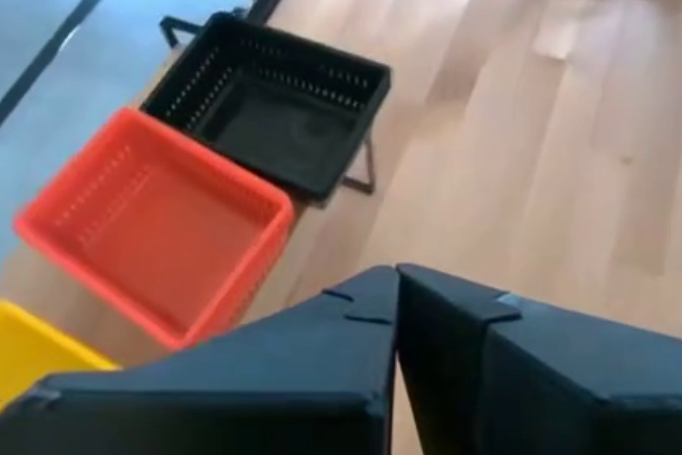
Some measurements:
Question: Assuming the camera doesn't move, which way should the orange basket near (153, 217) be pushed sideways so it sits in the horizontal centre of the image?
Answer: Right.

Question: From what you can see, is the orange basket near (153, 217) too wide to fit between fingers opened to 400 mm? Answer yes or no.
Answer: No.

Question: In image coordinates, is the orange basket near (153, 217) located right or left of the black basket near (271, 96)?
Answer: Left.

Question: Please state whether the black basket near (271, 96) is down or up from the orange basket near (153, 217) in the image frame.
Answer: Up.

